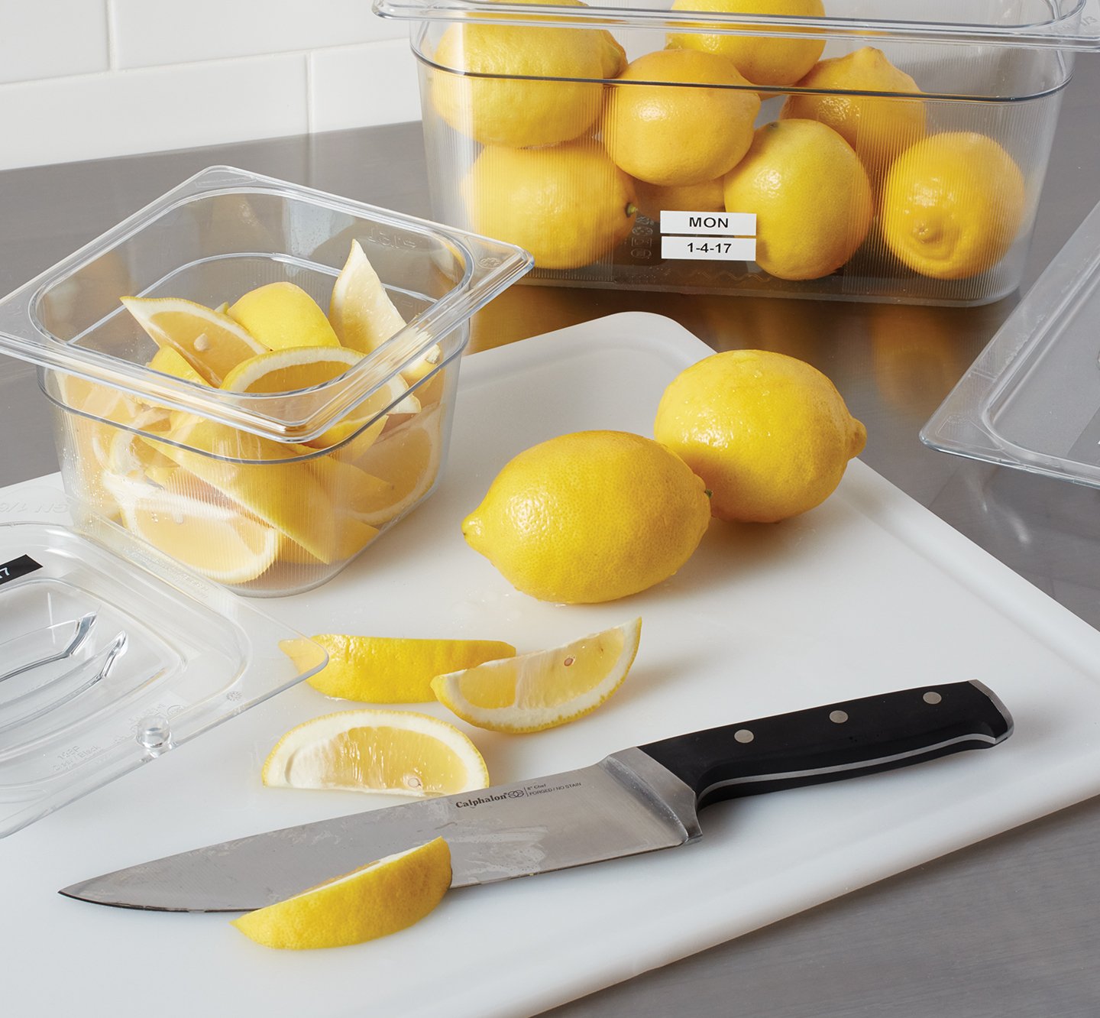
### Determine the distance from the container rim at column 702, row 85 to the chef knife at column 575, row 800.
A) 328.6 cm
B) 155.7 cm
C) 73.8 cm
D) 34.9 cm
D) 34.9 cm

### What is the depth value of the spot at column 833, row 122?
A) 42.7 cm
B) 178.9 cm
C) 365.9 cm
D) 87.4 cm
D) 87.4 cm

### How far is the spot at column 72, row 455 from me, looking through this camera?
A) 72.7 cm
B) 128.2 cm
A) 72.7 cm

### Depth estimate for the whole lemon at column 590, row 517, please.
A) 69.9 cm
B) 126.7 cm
A) 69.9 cm

